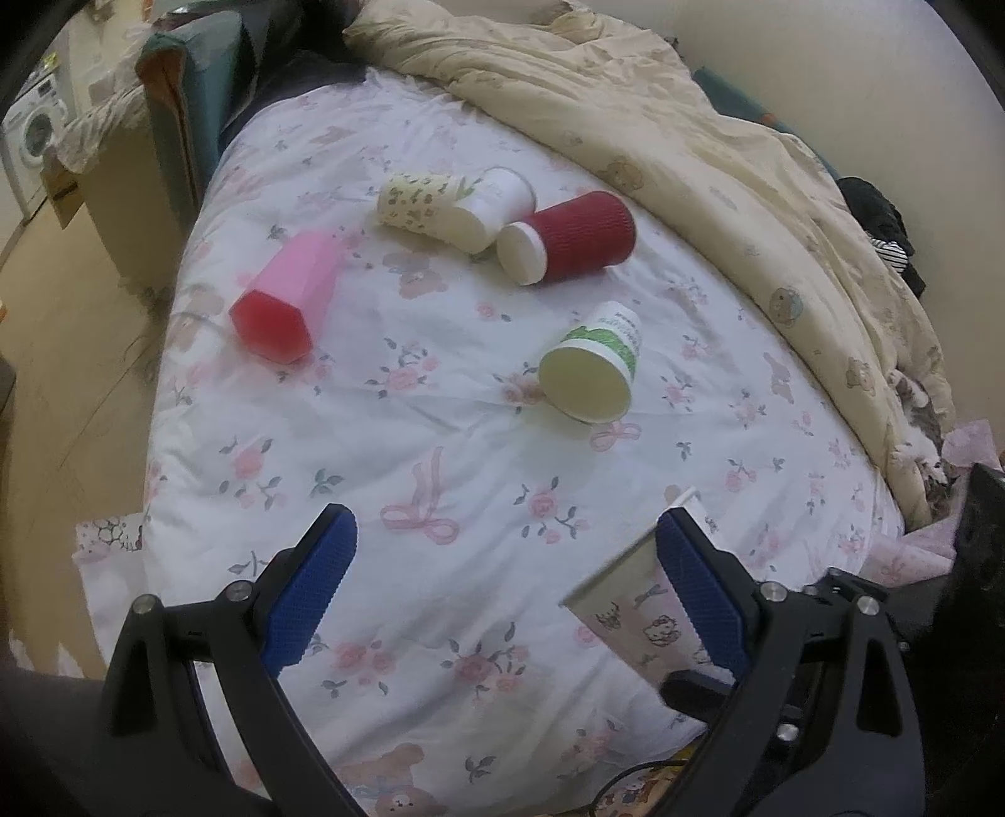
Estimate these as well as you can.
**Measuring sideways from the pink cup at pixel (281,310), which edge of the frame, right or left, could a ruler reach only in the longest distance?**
right

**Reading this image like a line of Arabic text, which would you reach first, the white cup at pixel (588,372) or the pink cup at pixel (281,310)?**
the white cup

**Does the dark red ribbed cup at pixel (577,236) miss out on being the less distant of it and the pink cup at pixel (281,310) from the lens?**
yes

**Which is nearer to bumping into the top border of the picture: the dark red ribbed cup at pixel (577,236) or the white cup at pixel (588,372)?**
the dark red ribbed cup

